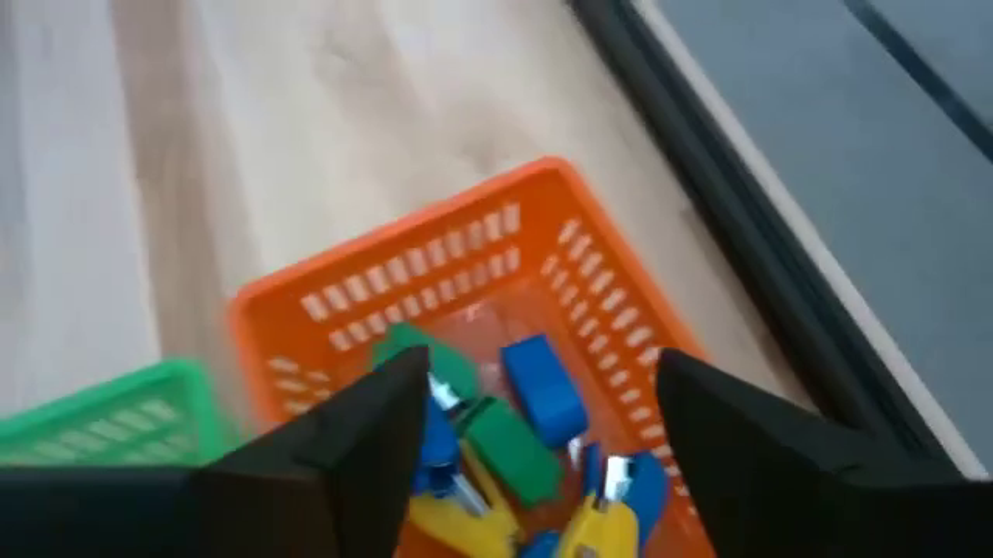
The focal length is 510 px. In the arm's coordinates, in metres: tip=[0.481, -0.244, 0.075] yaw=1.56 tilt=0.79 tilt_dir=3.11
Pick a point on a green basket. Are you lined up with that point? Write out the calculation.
Green basket: at (146, 419)
Spot straight below the gripper: (522, 419)
Gap right in the image ≈ -0.111 m
Gap up in the image ≈ -0.006 m
Image right, in the arm's axes = (cos(yaw), sin(yaw)) = (cos(1.56), sin(1.56)) = (0.011, 1.000)
Image up, in the arm's axes = (-sin(yaw), cos(yaw)) = (-1.000, 0.011)
Move = gap right · image right + gap up · image up = -0.111 · (0.011, 1.000) + (-0.006) · (-1.000, 0.011) = (0.005, -0.111) m
Goal = tip + move = (0.481, -0.244) + (0.005, -0.111) = (0.486, -0.355) m
Length of the move = √(0.005² + (-0.111)²) = 0.111 m
Lined up (within 0.02 m)? 0.111 ≥ 0.02, so no
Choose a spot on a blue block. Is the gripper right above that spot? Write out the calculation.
Blue block: at (536, 371)
Spot straight below the gripper: (522, 419)
Gap right in the image ≈ 0.005 m
Gap up in the image ≈ 0.016 m
Image right, in the arm's axes = (cos(yaw), sin(yaw)) = (cos(1.56), sin(1.56)) = (0.011, 1.000)
Image up, in the arm's axes = (-sin(yaw), cos(yaw)) = (-1.000, 0.011)
Move = gap right · image right + gap up · image up = 0.005 · (0.011, 1.000) + 0.016 · (-1.000, 0.011) = (-0.016, 0.005) m
Goal = tip + move = (0.481, -0.244) + (-0.016, 0.005) = (0.465, -0.239) m
Length of the move = √((-0.016)² + 0.005²) = 0.017 m
Lined up (within 0.02 m)? 0.017 < 0.02, so yes
